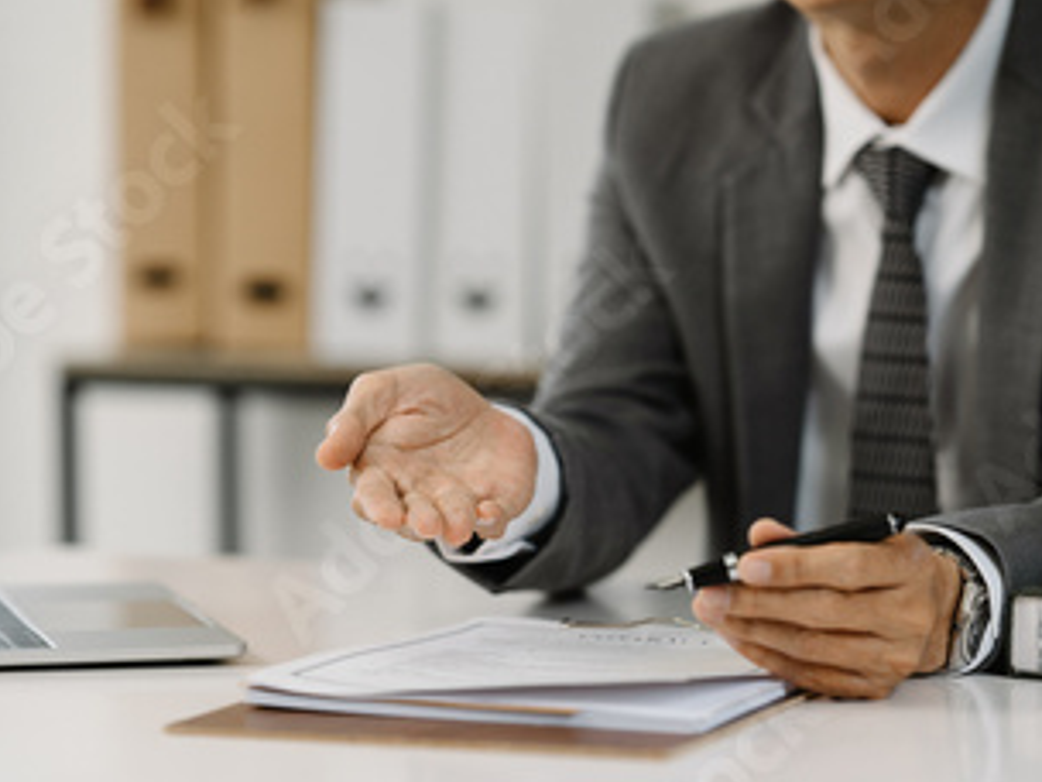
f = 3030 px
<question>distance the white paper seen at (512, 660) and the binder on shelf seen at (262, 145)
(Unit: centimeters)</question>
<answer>That's roughly 142 centimeters.</answer>
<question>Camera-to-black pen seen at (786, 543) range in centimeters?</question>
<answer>Depth: 133 centimeters.</answer>
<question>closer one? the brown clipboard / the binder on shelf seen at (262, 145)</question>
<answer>The brown clipboard is closest.</answer>
